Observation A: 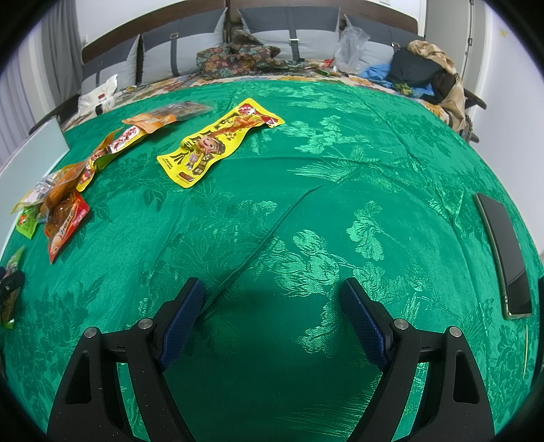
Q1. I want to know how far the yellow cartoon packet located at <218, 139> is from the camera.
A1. I'd estimate 21.2 cm.

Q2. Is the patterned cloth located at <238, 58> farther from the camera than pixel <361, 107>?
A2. Yes.

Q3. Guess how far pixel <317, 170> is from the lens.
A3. It's 19.0 cm away.

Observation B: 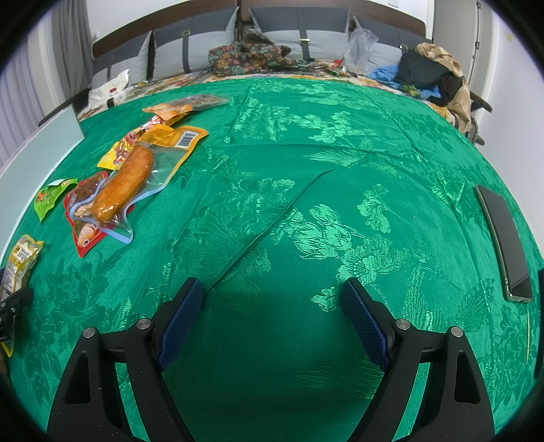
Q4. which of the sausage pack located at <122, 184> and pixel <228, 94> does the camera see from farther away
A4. Probably pixel <228, 94>.

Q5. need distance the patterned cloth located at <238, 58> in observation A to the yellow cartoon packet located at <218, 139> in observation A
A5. That's roughly 84.3 cm.

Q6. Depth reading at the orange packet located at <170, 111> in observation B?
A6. It's 25.3 cm away.

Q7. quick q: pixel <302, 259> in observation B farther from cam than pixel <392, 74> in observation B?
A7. No.

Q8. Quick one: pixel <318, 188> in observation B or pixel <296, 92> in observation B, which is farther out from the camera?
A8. Pixel <296, 92> in observation B sits farther back.

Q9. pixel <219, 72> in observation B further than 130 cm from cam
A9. No.

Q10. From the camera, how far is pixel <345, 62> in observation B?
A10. About 81.9 cm from the camera.

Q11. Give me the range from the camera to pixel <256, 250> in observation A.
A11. Pixel <256, 250> in observation A sits about 13.9 cm away.

